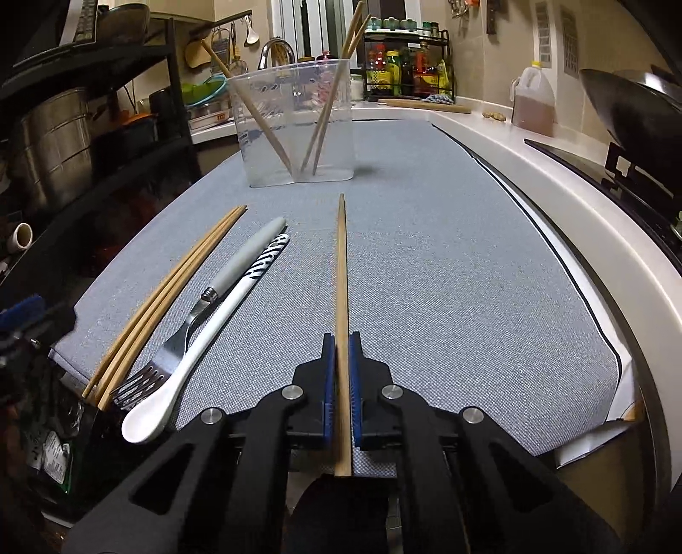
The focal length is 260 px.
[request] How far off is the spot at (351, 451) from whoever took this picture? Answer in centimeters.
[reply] Roughly 8.9 centimeters from the viewpoint.
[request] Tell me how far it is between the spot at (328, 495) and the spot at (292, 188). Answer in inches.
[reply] The distance is about 12.0 inches.
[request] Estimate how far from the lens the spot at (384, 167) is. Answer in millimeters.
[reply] Looks like 339 millimeters.
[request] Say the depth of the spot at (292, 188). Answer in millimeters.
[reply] The camera is 303 millimeters from the spot at (292, 188).
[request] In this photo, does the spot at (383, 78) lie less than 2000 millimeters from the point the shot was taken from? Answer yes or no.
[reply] Yes.
